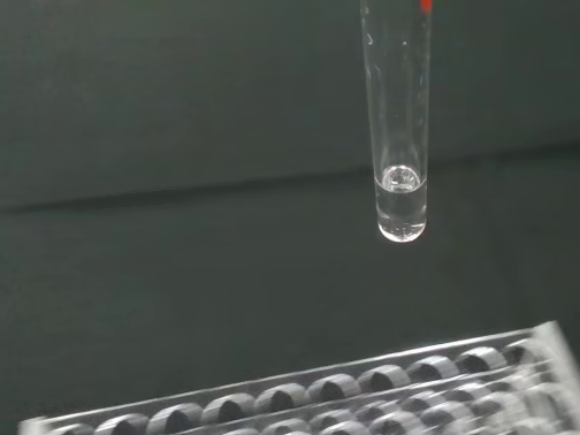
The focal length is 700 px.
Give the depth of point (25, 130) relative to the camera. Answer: Approx. 58.0cm.
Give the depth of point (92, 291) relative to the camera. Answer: Approx. 46.2cm.
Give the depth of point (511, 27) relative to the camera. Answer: Approx. 65.5cm.
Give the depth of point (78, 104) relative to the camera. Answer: Approx. 60.1cm.
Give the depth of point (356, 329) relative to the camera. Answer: Approx. 43.2cm.
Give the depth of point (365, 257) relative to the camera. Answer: Approx. 47.2cm.
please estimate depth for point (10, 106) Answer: Approx. 60.3cm.
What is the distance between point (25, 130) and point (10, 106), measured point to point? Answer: Approx. 3.8cm.
